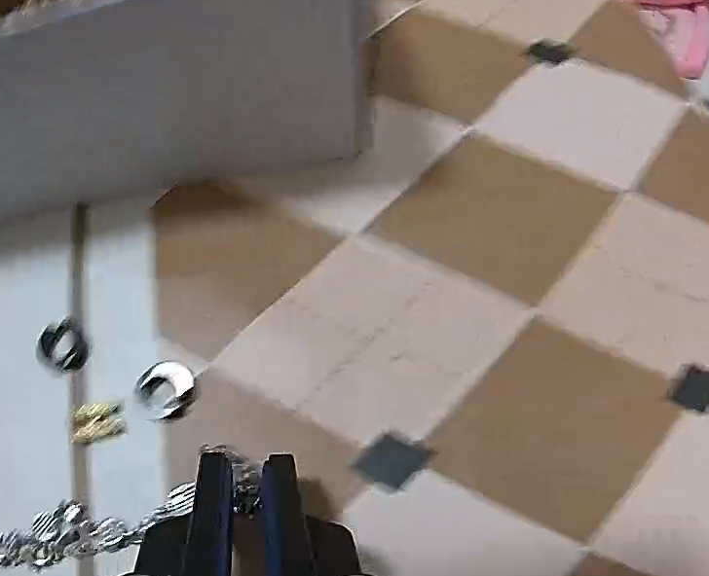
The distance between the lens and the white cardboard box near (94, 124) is 13.7cm.
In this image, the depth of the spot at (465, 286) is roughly 15.4cm.
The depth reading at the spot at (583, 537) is 12.6cm.
